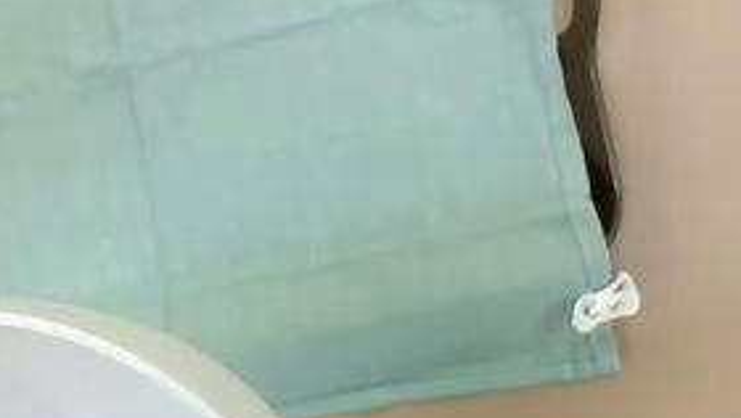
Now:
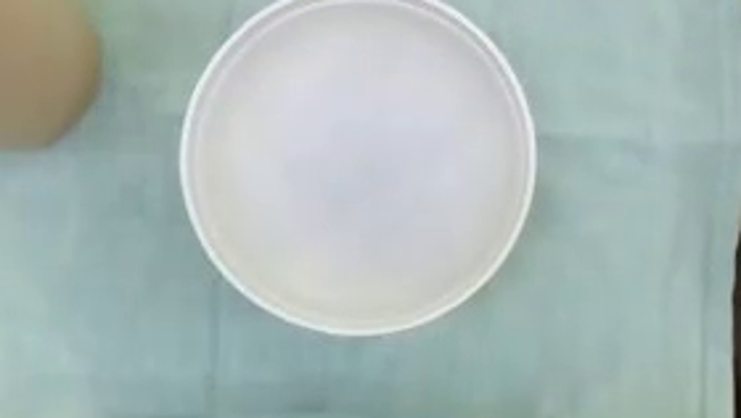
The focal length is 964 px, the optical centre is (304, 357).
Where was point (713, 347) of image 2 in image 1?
[556, 135]
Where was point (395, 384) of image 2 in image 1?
[309, 236]
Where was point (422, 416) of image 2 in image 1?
[337, 256]
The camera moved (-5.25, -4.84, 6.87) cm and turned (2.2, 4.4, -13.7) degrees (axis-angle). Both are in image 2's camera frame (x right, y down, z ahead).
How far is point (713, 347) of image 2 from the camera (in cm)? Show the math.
Same point in image 1: (556, 135)
Lens distortion: too large to triangulate
Depth by eye ≈ 31.6 cm
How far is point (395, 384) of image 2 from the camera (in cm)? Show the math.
Same point in image 1: (309, 236)
Lens distortion: small
Without the rotation = (309, 236) rotated by (-2.2, -4.4, 13.7) degrees = (260, 269)
Parallax in x = 260 - 395 = -135 px
Pixels from centre = 260 - 304 = -44 px
Depth = (focal length · move right - pixels from centre · move ahead) / parallax = (964 · (-5.25) - (-44) · 6.87) / (-135) = (-5061 - (-302.28)) / (-135) = -4758.72 / (-135) = 35.2 cm
